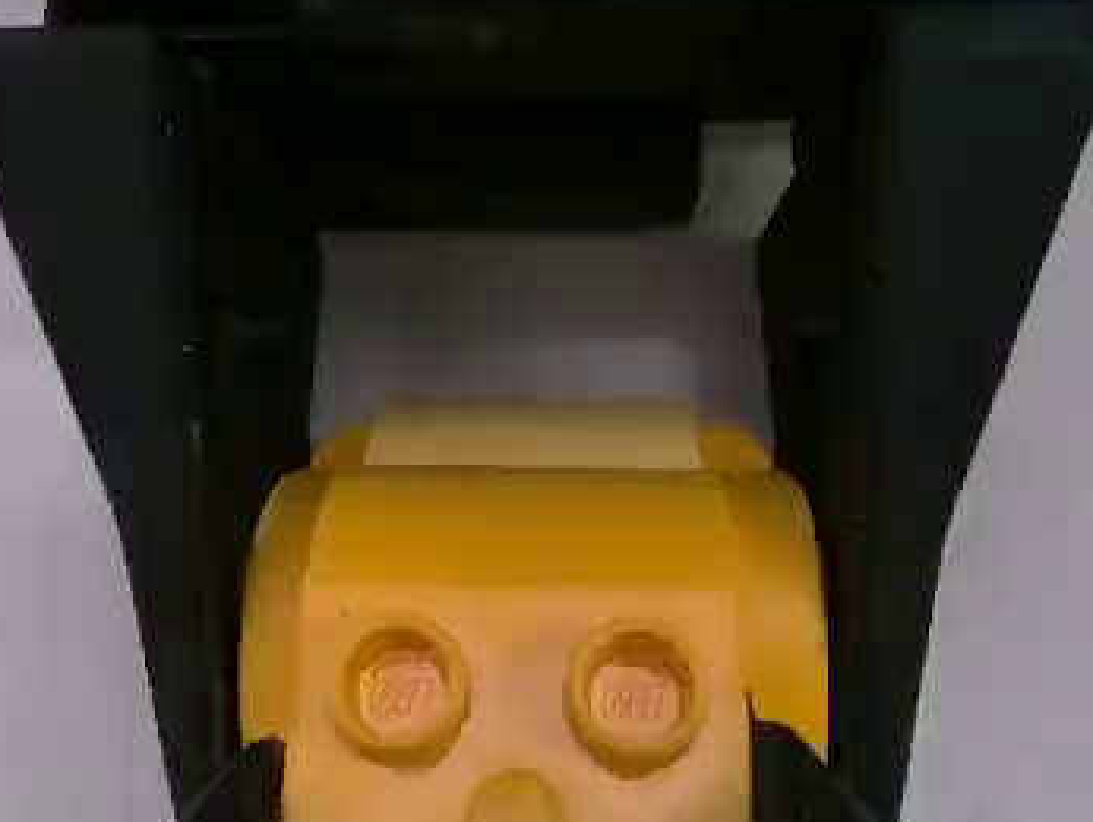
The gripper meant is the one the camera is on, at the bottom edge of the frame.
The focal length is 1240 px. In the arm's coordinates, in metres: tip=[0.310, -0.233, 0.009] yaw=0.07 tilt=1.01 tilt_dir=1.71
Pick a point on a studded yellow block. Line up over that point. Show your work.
Studded yellow block: at (519, 798)
Where the gripper would land: (519, 798)
Gap right in the image ~ 0.002 m
Gap up in the image ~ -0.002 m
Image right, in the arm's axes = (cos(yaw), sin(yaw)) = (cos(0.07), sin(0.07)) = (0.998, 0.070)
Image up, in the arm's axes = (-sin(yaw), cos(yaw)) = (-0.070, 0.998)
Move = gap right * image right + gap up * image up = 0.002 * (0.998, 0.070) + (-0.002) * (-0.070, 0.998) = (0.002, -0.002) m
Target = tip + move = (0.310, -0.233) + (0.002, -0.002) = (0.312, -0.235) m
Length of the move = sqrt(0.002**2 + (-0.002)**2) = 0.003 m
Lined up before the move (within 0.02 m)? 0.003 < 0.02, so yes
